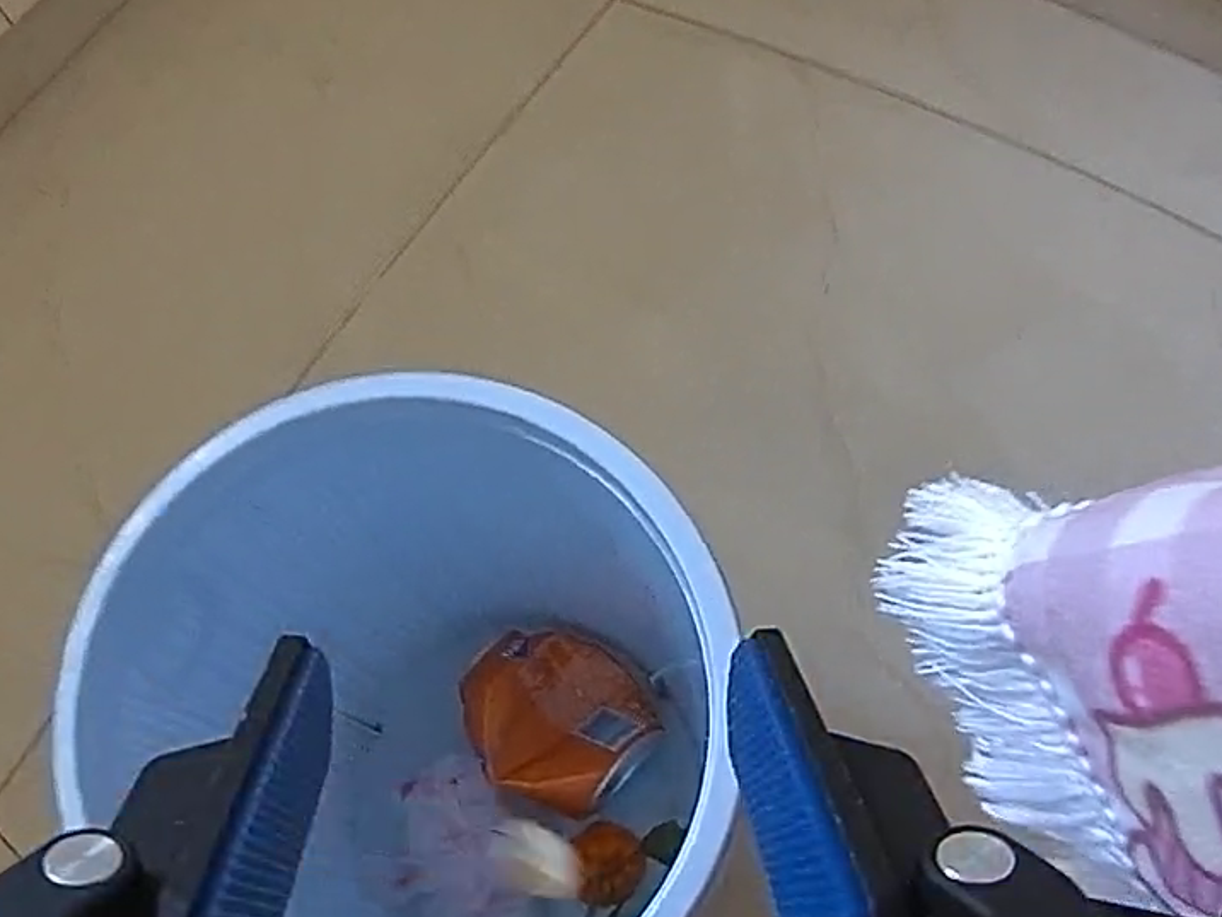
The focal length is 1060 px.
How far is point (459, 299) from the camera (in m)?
0.716
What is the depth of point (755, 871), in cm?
50.6
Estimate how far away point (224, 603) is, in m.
0.437
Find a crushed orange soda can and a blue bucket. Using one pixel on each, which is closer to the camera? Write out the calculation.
Crushed orange soda can: at (565, 716), depth ≈ 48.9 cm
Blue bucket: at (384, 516), depth ≈ 43.6 cm
Depths: 43.6 < 48.9
Answer: blue bucket
